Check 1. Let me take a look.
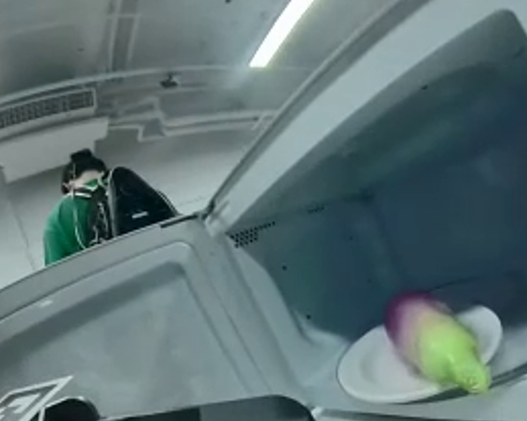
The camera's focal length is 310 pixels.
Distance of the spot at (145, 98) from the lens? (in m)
3.23 metres

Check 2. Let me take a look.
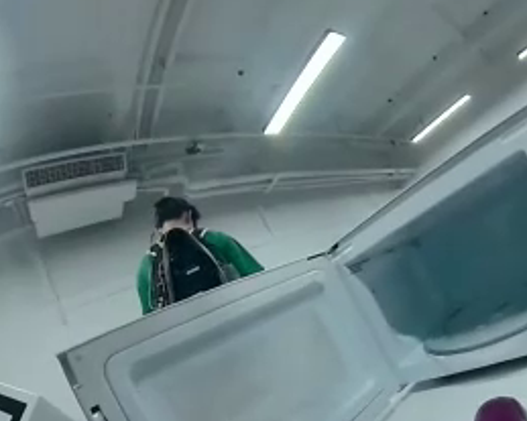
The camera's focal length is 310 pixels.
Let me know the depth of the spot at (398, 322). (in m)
0.44 metres

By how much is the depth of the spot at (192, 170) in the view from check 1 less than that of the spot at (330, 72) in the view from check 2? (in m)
0.60 metres

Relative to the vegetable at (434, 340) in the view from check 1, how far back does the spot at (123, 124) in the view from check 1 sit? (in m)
3.00 metres

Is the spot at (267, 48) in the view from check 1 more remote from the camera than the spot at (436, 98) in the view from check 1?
yes

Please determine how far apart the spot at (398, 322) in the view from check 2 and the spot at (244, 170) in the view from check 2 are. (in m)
3.66 metres

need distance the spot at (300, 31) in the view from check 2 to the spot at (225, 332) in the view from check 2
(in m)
3.79 metres

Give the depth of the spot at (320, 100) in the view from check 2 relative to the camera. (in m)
4.54 metres

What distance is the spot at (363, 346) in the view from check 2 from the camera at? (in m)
0.38 metres

